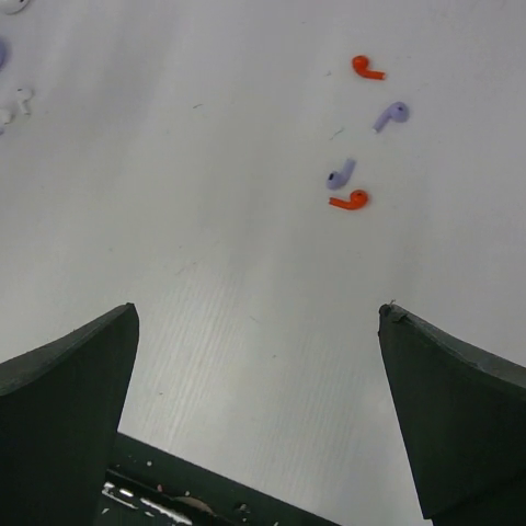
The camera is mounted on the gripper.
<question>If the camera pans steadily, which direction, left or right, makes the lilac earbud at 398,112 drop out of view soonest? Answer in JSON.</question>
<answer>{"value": "left"}</answer>
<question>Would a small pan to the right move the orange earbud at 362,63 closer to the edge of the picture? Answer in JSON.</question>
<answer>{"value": "no"}</answer>
